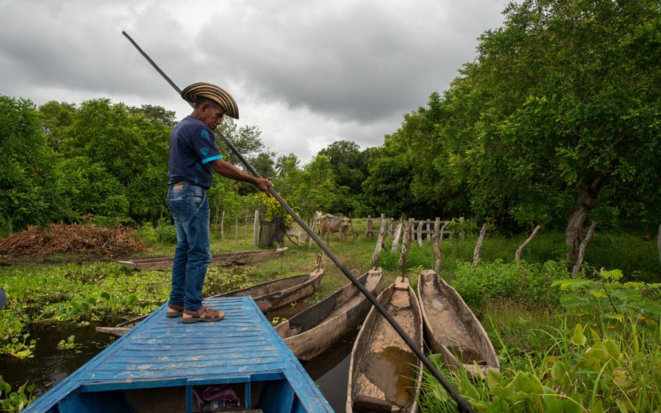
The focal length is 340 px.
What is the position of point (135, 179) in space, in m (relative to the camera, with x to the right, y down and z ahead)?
(-10.08, -1.38, 17.38)

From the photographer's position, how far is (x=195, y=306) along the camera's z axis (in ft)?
10.0

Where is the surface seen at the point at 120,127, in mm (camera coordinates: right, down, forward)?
(-10551, -3971, 16906)

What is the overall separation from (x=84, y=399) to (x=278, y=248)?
1253cm

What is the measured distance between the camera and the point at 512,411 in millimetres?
2021

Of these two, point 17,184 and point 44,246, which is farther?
point 44,246

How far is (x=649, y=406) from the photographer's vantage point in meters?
1.87

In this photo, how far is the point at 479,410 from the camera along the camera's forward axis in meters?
2.30

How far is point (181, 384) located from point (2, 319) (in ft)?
17.9

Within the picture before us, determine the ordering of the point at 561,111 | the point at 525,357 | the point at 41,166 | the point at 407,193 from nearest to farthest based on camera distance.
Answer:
the point at 525,357 → the point at 561,111 → the point at 41,166 → the point at 407,193

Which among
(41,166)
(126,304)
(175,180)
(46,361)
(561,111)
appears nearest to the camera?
(175,180)

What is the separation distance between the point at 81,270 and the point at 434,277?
30.4 feet

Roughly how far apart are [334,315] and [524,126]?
684 cm

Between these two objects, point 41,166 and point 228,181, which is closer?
point 41,166

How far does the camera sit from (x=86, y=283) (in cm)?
793

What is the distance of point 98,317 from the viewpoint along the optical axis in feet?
19.9

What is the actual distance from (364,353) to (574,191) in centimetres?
961

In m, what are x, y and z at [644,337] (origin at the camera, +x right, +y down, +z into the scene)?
(2.33, 0.97, 2.50)

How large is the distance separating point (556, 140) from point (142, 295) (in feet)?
34.7

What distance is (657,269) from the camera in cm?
983

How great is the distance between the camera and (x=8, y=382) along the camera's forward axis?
158 inches

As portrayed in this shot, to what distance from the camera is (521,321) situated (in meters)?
4.60

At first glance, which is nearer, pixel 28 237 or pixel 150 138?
pixel 28 237
